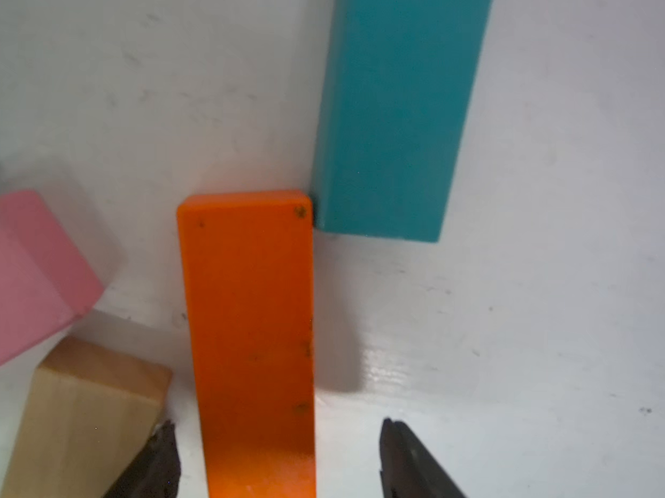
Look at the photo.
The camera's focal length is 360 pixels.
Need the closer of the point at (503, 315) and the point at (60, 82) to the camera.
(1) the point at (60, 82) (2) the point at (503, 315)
1
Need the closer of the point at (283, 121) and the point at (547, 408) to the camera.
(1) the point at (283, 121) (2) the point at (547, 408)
1
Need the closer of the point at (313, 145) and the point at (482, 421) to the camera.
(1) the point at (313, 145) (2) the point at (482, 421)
1
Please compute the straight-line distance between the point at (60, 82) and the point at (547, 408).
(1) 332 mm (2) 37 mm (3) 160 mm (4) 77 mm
3
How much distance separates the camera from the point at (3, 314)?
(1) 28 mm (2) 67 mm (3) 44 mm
2
